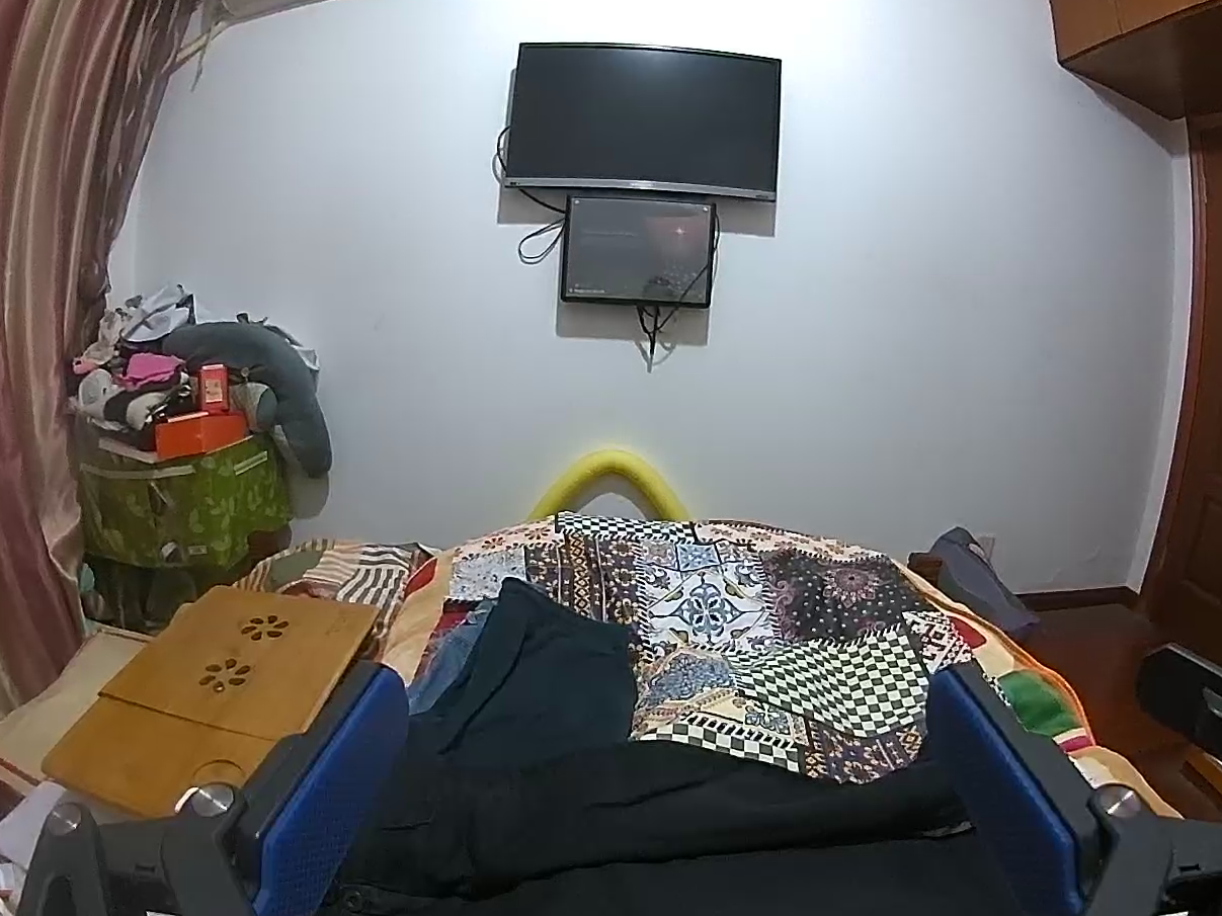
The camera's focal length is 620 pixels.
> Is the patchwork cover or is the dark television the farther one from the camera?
The dark television, by depth.
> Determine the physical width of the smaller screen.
I'd put it at 0.41 m.
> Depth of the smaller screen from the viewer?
Somewhere near 1.54 m.
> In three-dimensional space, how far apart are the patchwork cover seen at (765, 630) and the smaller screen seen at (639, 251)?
1.08 m or so.
